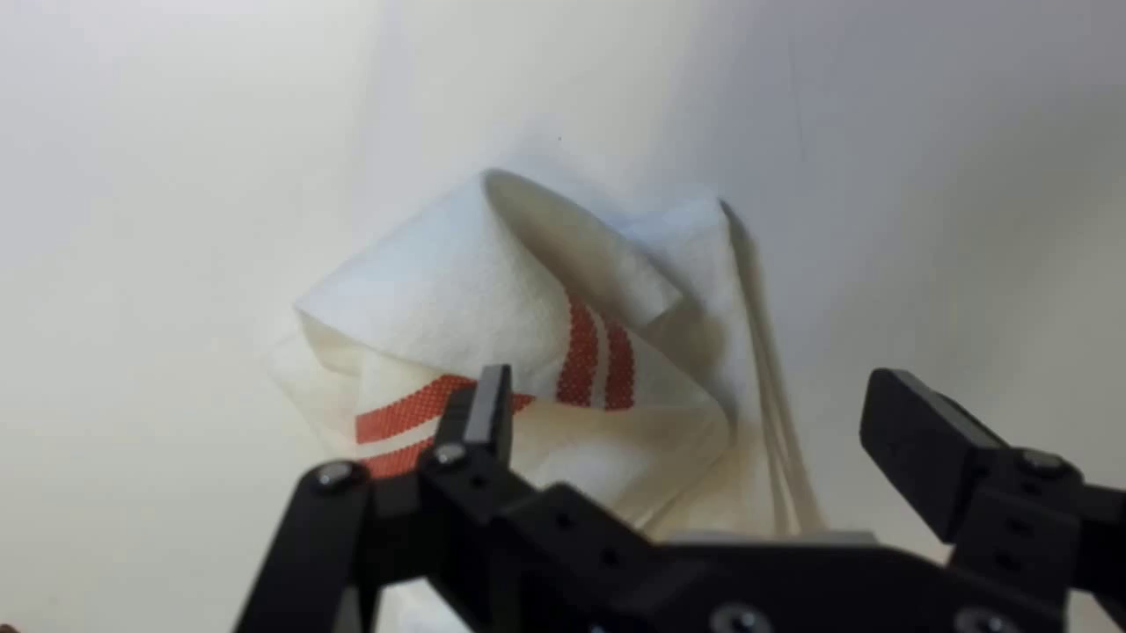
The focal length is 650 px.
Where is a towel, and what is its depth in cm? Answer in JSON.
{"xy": [545, 291], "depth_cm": 16.7}
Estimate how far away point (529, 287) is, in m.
0.17
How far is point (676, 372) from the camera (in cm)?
20.0
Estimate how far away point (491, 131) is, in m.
0.22
